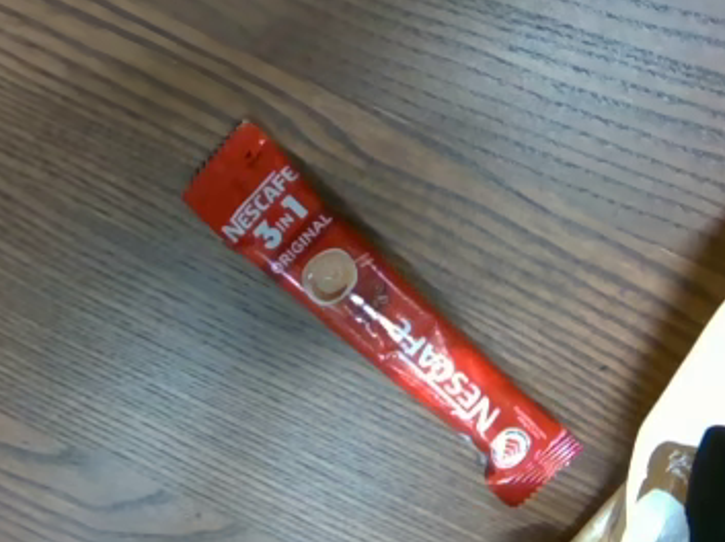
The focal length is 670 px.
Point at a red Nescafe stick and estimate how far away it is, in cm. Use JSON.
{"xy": [251, 196], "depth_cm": 20.8}
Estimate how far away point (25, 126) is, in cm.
21.7
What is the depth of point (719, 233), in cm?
20.6
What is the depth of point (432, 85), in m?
0.20
